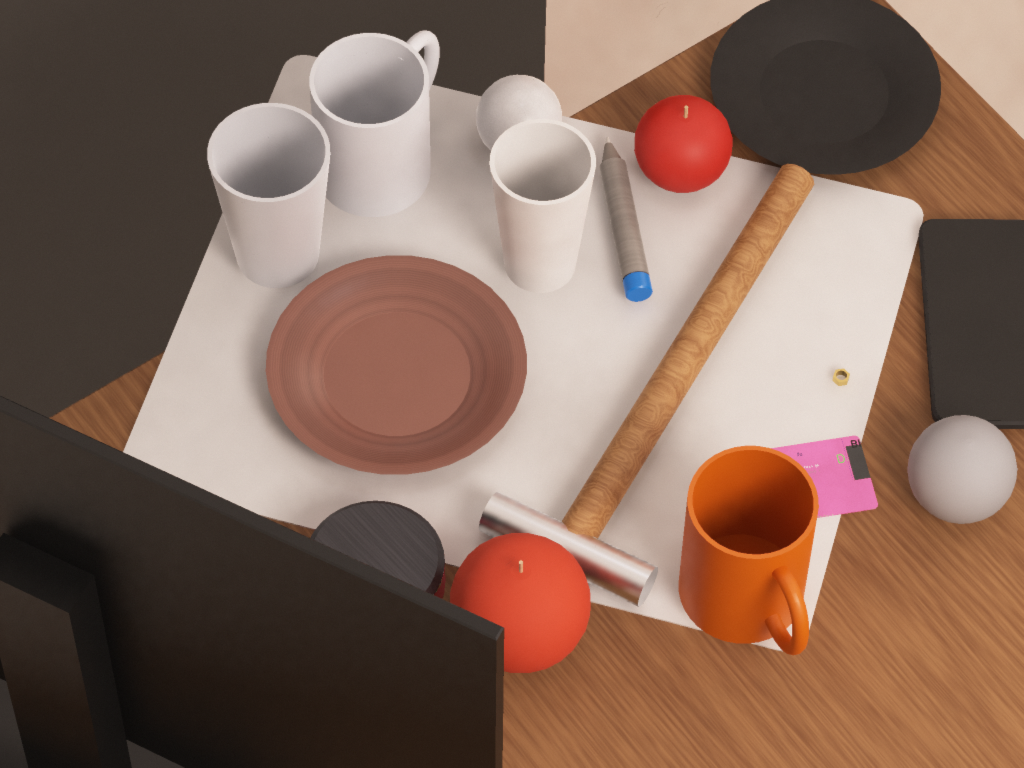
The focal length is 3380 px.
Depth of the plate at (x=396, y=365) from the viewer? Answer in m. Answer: 2.14 metres.
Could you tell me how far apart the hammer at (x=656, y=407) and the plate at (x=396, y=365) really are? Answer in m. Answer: 0.17 metres.
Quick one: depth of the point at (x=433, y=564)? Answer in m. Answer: 2.03 metres.
